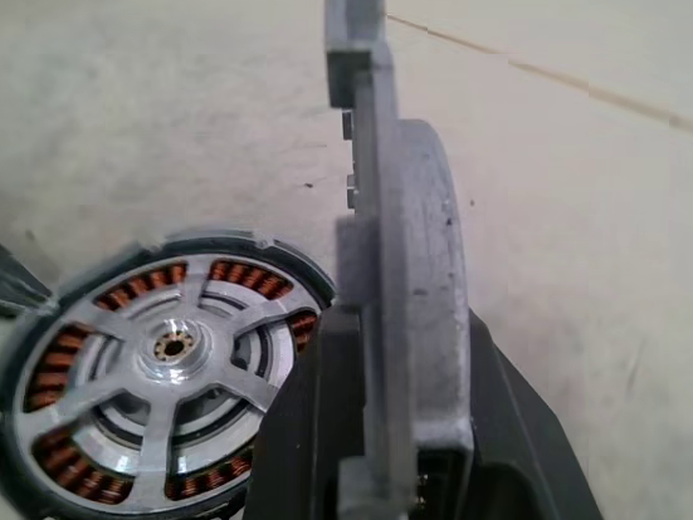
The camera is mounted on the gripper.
<question>depth from camera for the surface at (257,349)
Report lengths in cm. Roughly is fine. Answer in a sentence.</question>
<answer>The surface at (257,349) sits 13 cm from the camera.</answer>
<question>depth from camera for the surface at (215,74)
Report lengths in cm. Roughly is fine. Answer in a sentence.</question>
<answer>The surface at (215,74) sits 28 cm from the camera.</answer>
<question>depth from camera for the surface at (645,484)
Report lengths in cm. Roughly is fine. Answer in a sentence.</question>
<answer>The surface at (645,484) sits 12 cm from the camera.</answer>
<question>depth from camera for the surface at (625,417)
Report lengths in cm. Roughly is fine. Answer in a sentence.</question>
<answer>The surface at (625,417) sits 14 cm from the camera.</answer>
